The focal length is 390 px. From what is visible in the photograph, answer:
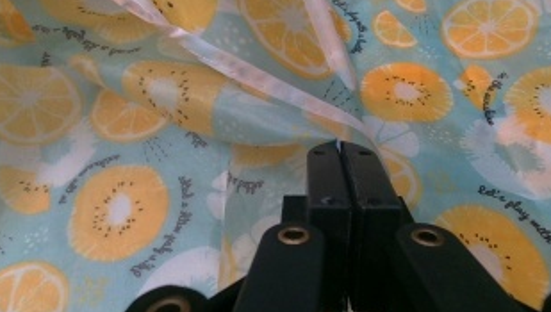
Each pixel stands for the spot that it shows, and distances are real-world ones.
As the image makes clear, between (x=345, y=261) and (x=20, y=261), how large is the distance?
16.1 cm

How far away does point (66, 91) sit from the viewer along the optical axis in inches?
8.47

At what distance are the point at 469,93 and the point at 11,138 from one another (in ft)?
0.78

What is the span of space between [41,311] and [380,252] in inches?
5.93

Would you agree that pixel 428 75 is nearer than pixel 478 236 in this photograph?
No

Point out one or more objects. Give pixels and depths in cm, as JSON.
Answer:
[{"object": "drawstring bag", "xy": [500, 65], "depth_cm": 19.8}]

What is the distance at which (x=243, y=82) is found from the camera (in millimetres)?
164

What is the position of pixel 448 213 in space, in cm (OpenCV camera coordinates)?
(7.3, 2.4, 16.1)

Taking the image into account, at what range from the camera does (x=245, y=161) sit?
18.5 centimetres

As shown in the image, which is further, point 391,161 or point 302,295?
point 391,161

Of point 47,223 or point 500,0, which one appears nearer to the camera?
point 47,223

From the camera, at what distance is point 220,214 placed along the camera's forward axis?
0.575 feet

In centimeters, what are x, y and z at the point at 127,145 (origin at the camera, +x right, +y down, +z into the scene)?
(-7.6, -0.6, 20.5)

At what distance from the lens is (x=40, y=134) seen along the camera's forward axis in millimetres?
208

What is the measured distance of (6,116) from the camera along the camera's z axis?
0.678 ft

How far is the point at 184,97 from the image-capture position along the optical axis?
6.62 inches

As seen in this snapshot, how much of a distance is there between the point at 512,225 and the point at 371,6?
15.4 centimetres

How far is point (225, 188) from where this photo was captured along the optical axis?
7.14 inches
